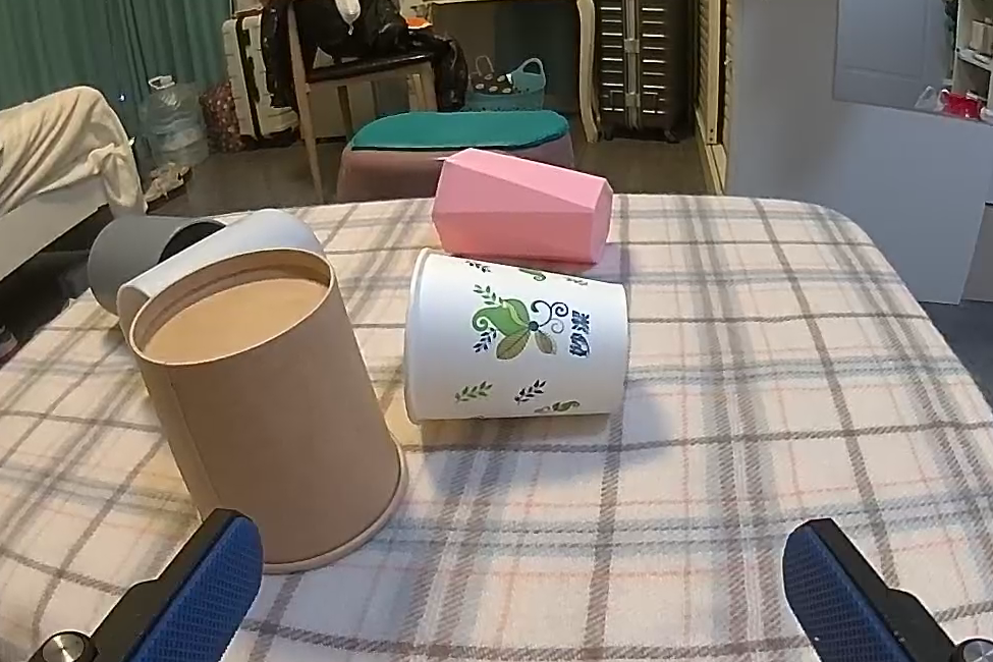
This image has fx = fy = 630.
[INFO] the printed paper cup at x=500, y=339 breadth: 57 mm
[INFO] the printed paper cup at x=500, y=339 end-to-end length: 81 mm
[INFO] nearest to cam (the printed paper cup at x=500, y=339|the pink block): The printed paper cup
